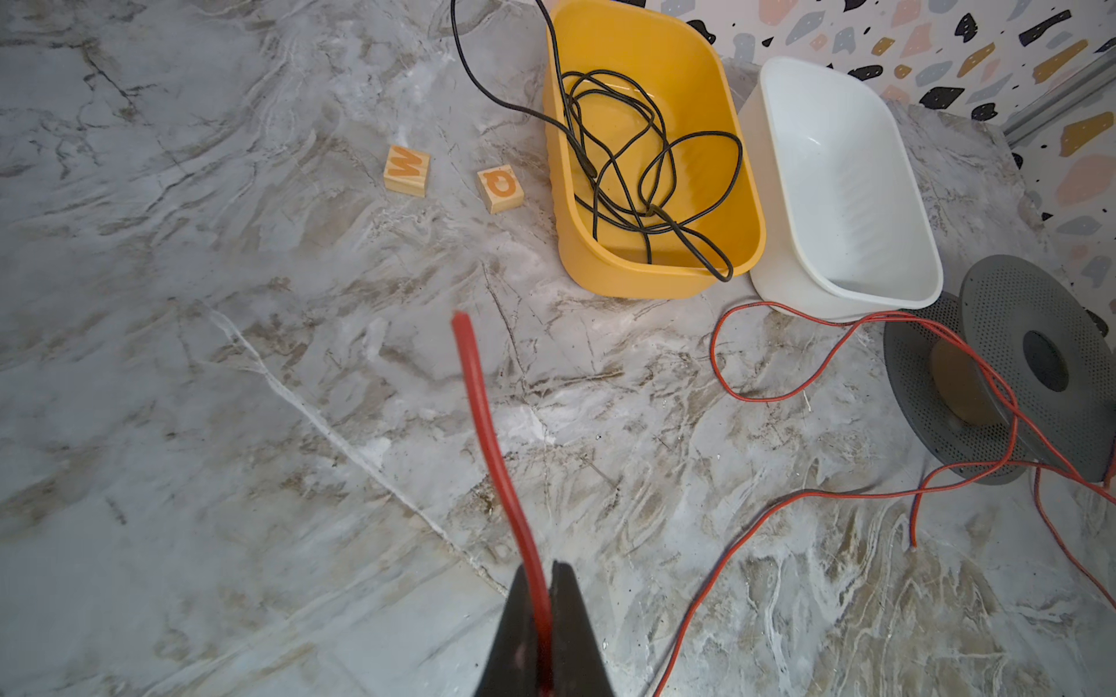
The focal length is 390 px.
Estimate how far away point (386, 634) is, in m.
0.229
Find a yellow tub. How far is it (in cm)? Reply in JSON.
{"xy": [637, 42], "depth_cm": 36.3}
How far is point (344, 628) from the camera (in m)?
0.225
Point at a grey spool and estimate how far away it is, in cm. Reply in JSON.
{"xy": [959, 441], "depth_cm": 38.4}
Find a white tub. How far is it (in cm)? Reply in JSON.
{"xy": [850, 259], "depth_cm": 41.5}
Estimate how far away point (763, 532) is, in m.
0.307
